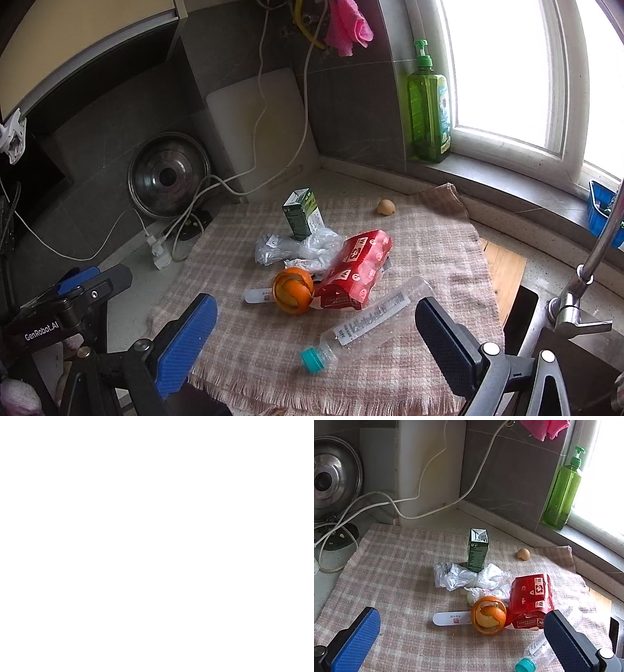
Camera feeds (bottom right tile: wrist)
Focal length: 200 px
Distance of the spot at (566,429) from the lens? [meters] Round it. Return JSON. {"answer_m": 0.44}
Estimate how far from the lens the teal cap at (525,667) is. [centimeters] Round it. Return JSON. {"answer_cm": 26}
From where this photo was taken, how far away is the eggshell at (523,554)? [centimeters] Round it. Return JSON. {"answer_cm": 57}
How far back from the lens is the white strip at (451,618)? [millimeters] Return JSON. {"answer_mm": 361}
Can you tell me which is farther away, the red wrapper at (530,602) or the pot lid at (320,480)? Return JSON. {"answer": "pot lid"}
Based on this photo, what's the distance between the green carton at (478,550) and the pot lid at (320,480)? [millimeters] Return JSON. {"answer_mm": 523}
